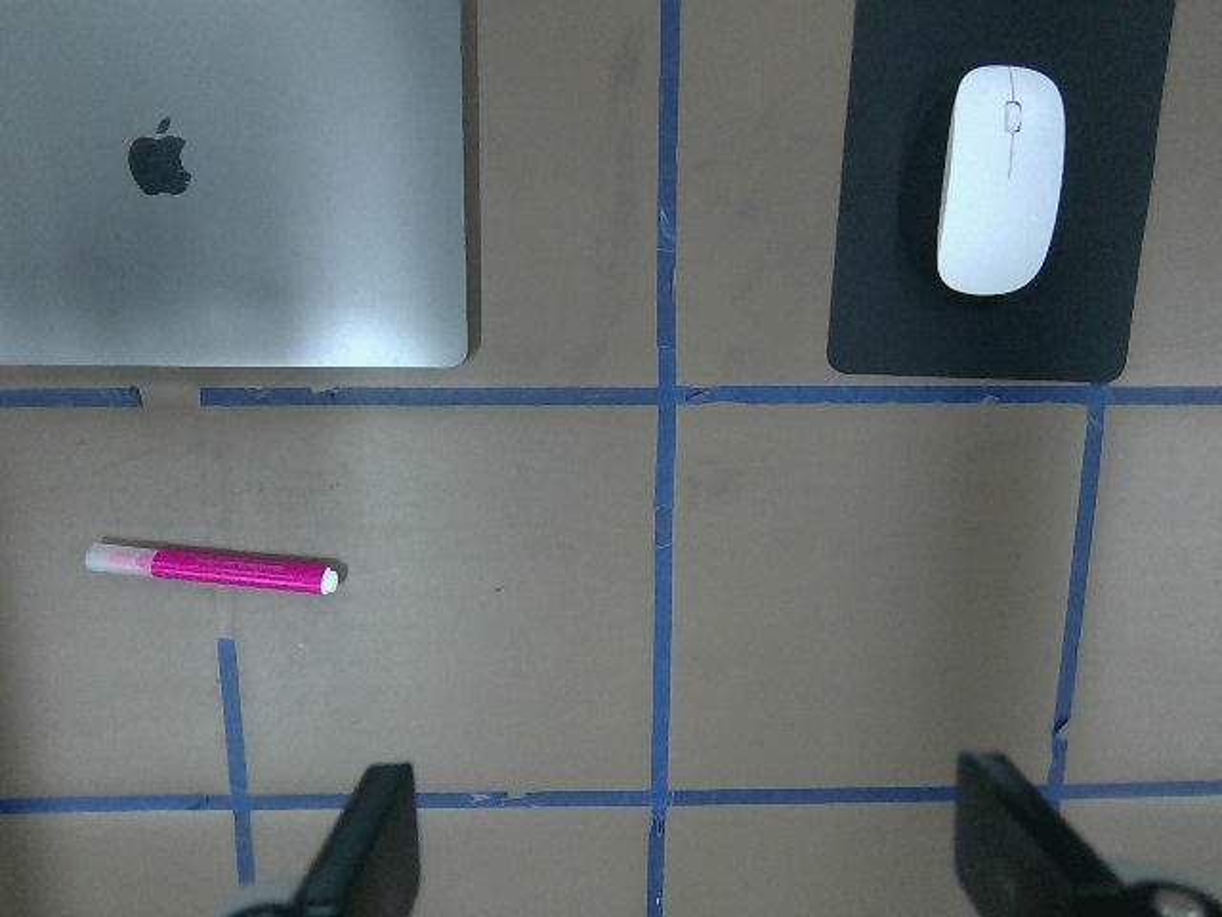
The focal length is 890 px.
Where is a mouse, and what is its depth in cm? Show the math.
Position in the image: (999, 176)
Edges: (990, 295), (1015, 67)
Size in pixels = sqrt((1015 - 990)^2 + (295 - 67)^2) = 229 px
Real size ≈ 11.3 cm
Depth = focal length * real size / size in pixels = 890 * 11.3 / 229 = 43.9 cm
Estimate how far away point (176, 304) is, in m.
0.462
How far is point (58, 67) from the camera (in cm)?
43.9
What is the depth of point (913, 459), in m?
0.495
